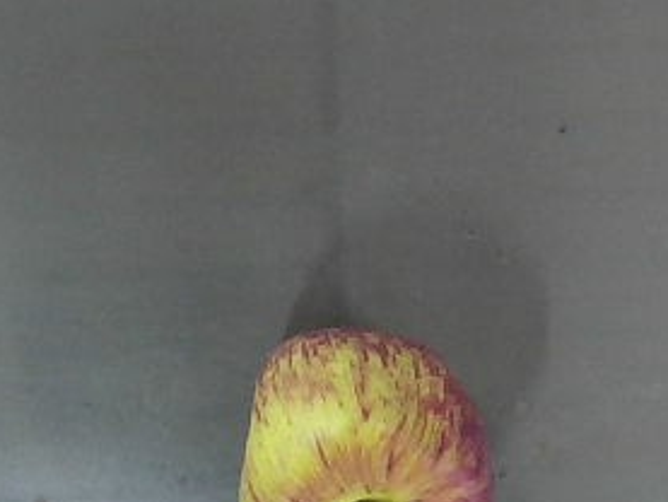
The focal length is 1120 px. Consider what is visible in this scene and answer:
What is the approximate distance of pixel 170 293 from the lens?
1.015 ft

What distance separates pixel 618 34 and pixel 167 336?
14.7cm

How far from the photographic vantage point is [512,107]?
30.2cm

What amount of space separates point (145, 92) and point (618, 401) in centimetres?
15.6

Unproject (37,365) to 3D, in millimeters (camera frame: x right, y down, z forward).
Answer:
(-82, 32, 312)

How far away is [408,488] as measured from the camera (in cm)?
25.3

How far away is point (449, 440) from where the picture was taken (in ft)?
0.839

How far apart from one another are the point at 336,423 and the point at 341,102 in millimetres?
94

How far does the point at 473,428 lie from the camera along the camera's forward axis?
0.863ft

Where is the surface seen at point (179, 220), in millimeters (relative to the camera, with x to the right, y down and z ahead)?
(-42, -8, 306)

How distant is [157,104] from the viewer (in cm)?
30.2

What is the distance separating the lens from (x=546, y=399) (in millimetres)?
315

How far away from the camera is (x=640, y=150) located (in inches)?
11.95

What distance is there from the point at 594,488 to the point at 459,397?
0.076 metres

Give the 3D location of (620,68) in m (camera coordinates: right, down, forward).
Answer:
(0.077, -0.049, 0.300)

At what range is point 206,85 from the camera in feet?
0.987

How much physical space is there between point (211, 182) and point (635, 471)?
0.146m

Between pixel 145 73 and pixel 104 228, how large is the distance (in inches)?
1.69
